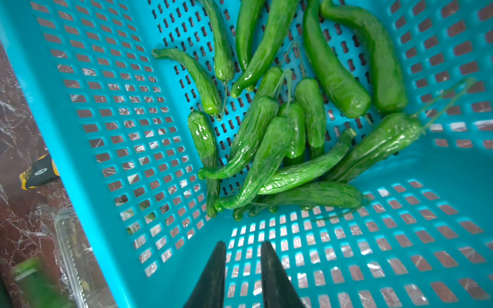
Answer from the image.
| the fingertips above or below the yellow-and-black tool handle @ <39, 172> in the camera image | below |
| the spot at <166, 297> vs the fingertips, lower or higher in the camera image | lower |
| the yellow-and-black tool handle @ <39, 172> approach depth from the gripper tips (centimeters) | 15 |
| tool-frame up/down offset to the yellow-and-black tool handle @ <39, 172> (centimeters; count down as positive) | 6 |
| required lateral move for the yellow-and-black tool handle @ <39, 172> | left |
